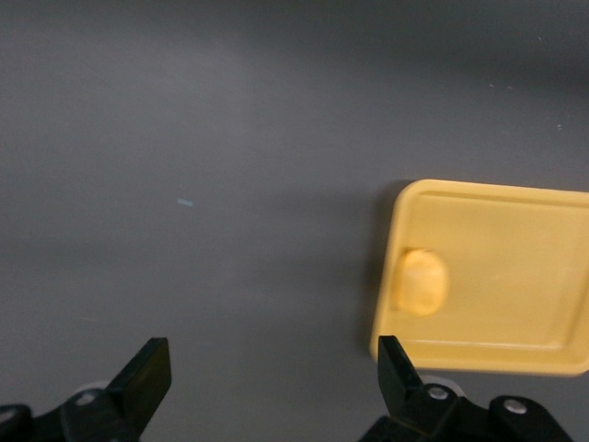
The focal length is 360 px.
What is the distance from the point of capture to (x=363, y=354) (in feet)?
1.71

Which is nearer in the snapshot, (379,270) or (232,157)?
(232,157)

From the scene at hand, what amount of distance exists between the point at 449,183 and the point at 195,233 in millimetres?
324

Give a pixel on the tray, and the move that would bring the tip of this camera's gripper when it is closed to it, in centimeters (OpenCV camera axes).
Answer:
[515,277], offset (31.6, 1.2, 33.2)

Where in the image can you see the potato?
(422, 283)

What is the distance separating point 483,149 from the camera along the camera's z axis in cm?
44.7

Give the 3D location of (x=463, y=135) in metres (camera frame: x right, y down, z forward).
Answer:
(0.207, -0.111, 0.442)

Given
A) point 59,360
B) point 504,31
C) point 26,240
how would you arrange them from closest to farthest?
point 504,31 → point 26,240 → point 59,360

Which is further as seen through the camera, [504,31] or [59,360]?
[59,360]

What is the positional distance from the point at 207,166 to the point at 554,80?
434 mm

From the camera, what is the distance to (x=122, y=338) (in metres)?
0.50

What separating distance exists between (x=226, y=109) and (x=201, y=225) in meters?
0.15

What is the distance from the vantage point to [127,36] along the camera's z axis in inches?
15.68

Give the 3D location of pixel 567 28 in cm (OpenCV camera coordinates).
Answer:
(31.4, -22.9, 41.3)

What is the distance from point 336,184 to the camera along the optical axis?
45.3 centimetres

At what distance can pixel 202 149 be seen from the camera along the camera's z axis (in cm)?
43.5

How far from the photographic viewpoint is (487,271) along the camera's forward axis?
49.2 cm

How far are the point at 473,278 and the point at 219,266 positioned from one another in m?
0.35

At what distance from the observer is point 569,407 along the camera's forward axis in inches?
22.17
